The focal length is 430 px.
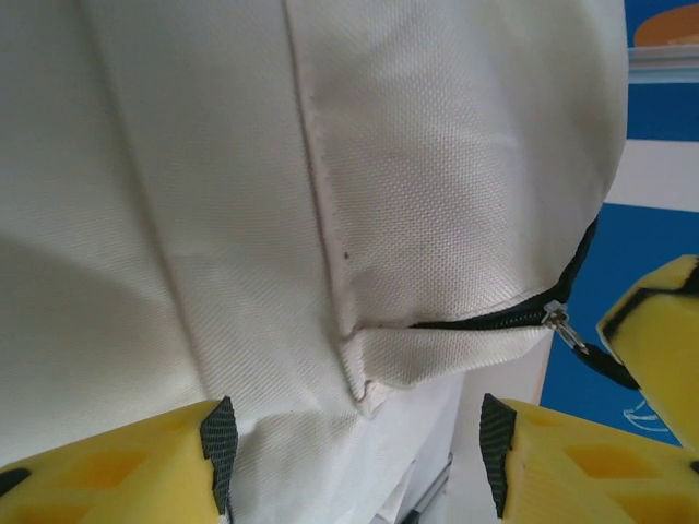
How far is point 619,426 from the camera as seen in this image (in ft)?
2.230

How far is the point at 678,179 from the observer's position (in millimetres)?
684

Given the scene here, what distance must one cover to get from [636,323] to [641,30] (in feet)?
2.535

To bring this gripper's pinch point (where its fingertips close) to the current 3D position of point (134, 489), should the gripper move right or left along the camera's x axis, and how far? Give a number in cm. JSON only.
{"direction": "left", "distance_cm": 3.1}

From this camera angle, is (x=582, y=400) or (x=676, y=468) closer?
(x=676, y=468)

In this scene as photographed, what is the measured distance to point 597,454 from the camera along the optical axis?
71 millimetres

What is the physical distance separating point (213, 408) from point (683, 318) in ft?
0.317

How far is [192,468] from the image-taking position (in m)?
0.072

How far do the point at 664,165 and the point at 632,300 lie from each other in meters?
0.766

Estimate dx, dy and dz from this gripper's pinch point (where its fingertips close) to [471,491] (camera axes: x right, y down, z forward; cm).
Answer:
(21.6, 38.5, 67.7)

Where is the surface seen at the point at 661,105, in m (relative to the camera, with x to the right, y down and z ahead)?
(0.515, -0.256, 0.705)

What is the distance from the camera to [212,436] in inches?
3.19

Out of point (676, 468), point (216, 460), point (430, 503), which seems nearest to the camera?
point (676, 468)

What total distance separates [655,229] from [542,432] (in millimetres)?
775

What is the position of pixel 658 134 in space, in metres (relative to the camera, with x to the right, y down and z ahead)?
(0.509, -0.207, 0.703)

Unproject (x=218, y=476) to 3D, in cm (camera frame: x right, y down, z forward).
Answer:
(-2.6, 4.3, 8.5)

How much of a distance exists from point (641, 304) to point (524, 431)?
4.4 cm

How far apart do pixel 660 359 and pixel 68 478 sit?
110mm

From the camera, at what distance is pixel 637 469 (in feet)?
0.212

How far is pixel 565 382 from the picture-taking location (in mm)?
720

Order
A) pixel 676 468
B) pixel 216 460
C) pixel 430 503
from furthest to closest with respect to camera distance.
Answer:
pixel 430 503
pixel 216 460
pixel 676 468

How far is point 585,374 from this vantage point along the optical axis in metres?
0.709

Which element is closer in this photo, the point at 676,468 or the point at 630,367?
the point at 676,468

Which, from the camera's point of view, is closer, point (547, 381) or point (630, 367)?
point (630, 367)

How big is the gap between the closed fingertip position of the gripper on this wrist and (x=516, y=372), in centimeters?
73.8

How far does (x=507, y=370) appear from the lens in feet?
2.487

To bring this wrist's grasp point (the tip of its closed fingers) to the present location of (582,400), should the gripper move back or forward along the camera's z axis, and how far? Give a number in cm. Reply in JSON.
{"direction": "forward", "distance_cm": 61.3}
